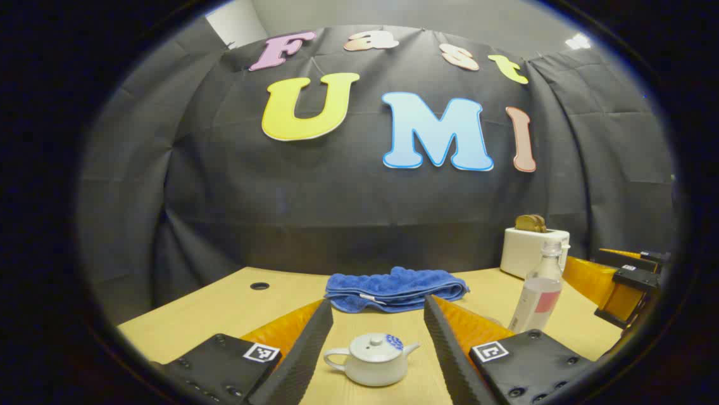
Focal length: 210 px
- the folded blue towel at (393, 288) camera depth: 18.1 inches
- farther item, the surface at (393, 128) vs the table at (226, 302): The surface at (393, 128)
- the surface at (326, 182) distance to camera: 25.0 inches
